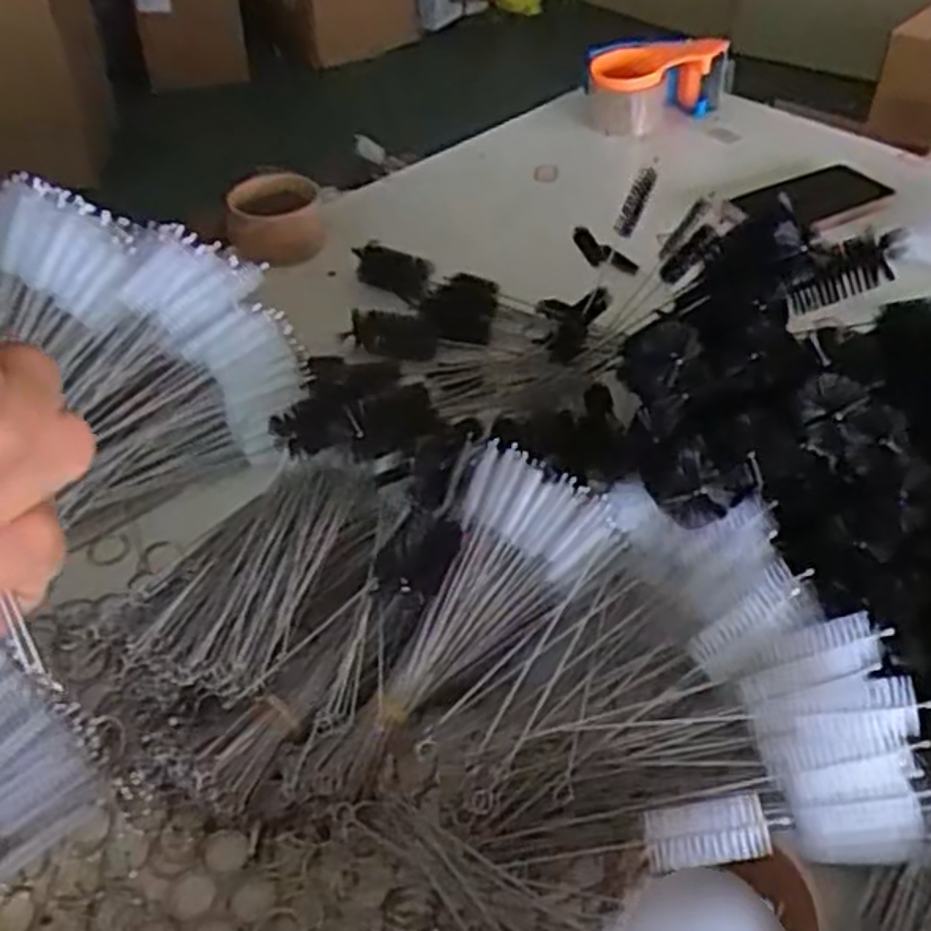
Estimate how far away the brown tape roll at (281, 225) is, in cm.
84.3
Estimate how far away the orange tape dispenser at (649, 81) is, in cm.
103.6
